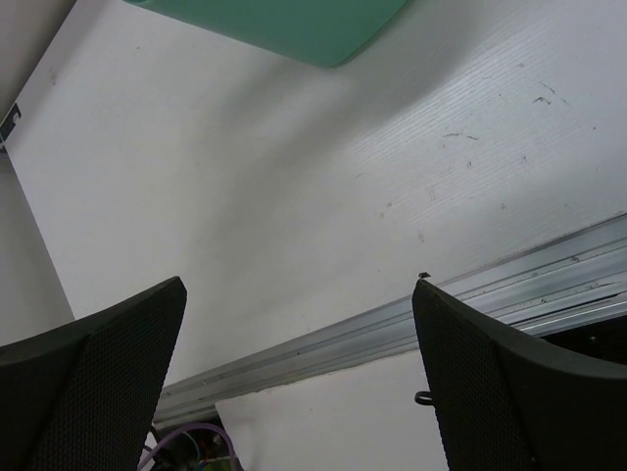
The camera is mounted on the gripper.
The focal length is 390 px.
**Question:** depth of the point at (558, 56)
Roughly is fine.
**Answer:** 35 cm.

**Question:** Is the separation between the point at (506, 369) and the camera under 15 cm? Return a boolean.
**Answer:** True

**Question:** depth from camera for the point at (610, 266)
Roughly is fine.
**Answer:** 36 cm.

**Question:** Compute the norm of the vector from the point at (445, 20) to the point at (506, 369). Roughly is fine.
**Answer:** 42 cm.

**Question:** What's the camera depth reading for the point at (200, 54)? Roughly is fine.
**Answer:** 56 cm.

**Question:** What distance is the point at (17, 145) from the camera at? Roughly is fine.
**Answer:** 87 cm.

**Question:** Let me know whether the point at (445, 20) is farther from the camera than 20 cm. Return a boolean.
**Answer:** True

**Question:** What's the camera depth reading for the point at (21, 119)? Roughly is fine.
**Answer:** 85 cm.

